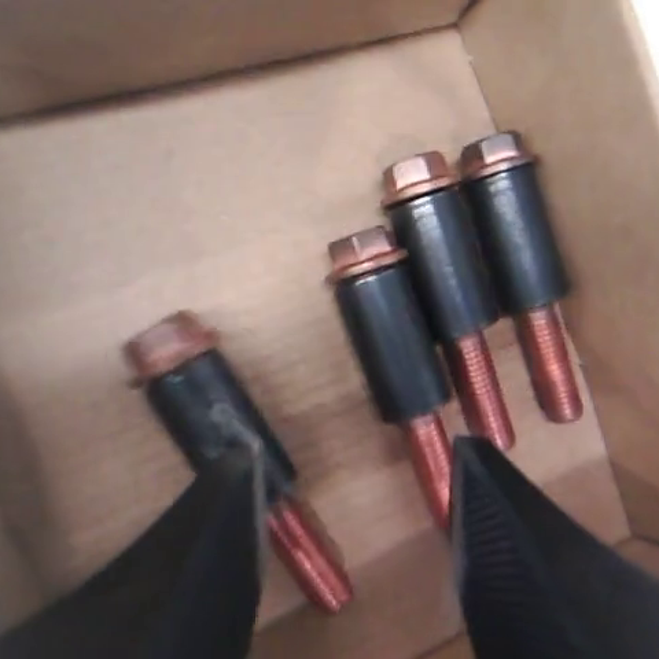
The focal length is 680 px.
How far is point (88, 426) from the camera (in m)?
0.148
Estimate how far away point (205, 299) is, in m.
0.160
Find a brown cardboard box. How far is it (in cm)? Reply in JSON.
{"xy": [76, 223], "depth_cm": 15.2}
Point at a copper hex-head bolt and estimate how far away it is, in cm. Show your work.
Pixel: (518, 240)
Edges: (488, 135), (569, 421)
Size in pixels = sqrt((569 - 488)^2 + (421 - 135)^2) = 297 px
True size: about 7.5 cm
Depth = focal length * true size / size in pixels = 680 * 7.5 / 297 = 17.2 cm
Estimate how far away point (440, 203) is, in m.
0.158
